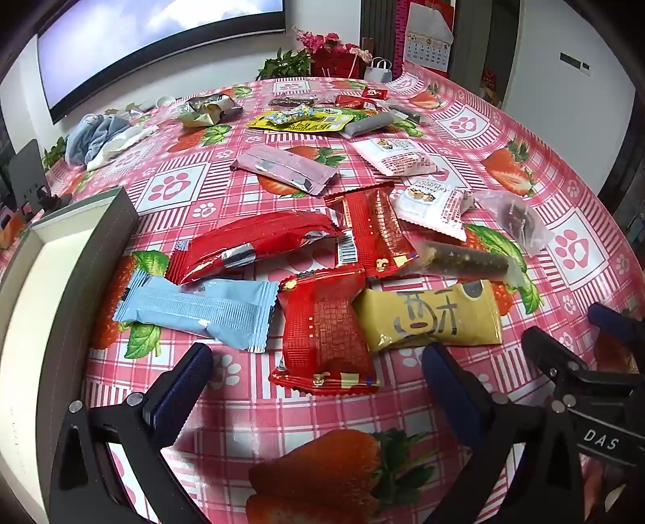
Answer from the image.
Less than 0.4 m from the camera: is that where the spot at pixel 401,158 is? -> Yes
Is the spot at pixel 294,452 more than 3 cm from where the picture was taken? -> Yes
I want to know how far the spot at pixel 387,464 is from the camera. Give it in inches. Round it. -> 3 in
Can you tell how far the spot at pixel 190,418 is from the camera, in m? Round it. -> 0.09 m
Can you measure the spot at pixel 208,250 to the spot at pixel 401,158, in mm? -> 164 mm
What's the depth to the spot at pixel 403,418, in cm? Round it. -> 9 cm
